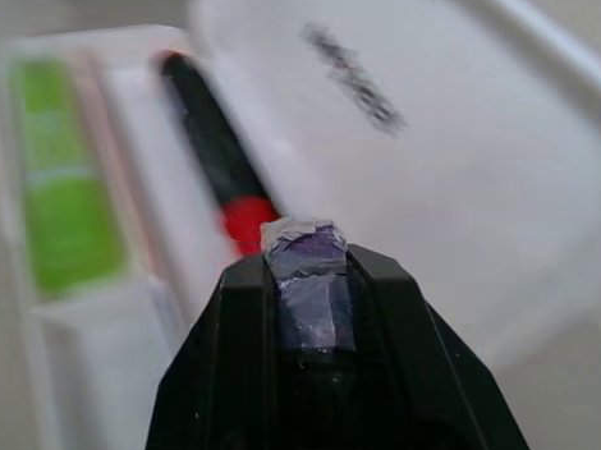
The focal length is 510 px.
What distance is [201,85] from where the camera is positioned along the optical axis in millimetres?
216

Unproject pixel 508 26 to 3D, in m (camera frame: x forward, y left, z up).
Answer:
(0.126, -0.050, 0.049)

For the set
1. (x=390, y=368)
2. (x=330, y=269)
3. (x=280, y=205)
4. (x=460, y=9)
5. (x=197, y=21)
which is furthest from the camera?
(x=197, y=21)

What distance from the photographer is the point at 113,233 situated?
182 millimetres

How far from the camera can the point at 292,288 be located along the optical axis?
82 millimetres

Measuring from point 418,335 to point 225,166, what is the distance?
0.138 meters

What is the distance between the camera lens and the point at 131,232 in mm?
185

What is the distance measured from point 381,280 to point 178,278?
115 mm

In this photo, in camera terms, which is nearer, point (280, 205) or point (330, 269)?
point (330, 269)

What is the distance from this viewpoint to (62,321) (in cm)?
15.9

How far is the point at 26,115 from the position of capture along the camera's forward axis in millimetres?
207

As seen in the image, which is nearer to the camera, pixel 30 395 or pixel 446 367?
pixel 446 367

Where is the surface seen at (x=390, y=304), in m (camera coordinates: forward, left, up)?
(0.072, -0.012, -0.011)

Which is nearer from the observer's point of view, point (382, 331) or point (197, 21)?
point (382, 331)

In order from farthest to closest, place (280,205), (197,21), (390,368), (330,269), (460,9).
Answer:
1. (197,21)
2. (280,205)
3. (460,9)
4. (330,269)
5. (390,368)

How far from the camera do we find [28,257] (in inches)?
6.70

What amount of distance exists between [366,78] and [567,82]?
5.9cm

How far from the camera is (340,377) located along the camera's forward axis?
0.238 feet

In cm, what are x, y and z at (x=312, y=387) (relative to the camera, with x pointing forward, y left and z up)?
(7.2, -0.2, -2.3)

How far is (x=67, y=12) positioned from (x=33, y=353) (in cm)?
19.8

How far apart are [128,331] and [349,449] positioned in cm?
11.2

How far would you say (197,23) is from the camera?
0.242 meters

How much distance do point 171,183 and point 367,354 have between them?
15.1 centimetres
